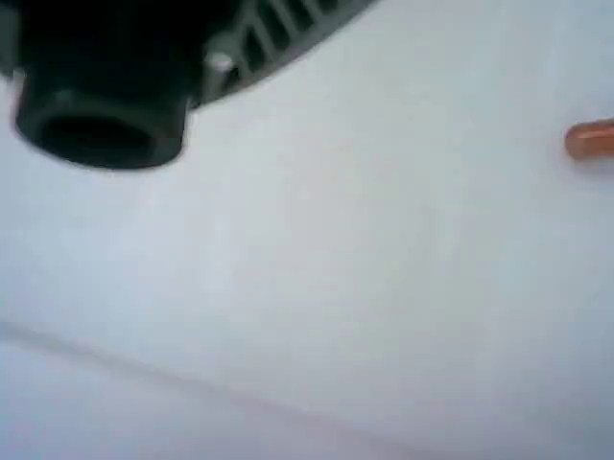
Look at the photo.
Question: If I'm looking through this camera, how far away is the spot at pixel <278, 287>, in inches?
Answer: 9.0 inches.

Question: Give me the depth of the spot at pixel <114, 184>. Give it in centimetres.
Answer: 22.1 centimetres.

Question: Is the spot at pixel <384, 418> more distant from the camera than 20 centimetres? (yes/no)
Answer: Yes.

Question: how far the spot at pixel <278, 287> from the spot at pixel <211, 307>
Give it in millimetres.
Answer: 38 millimetres.

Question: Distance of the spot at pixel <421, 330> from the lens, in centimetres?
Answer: 22.8 centimetres.

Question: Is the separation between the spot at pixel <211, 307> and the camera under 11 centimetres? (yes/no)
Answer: No.

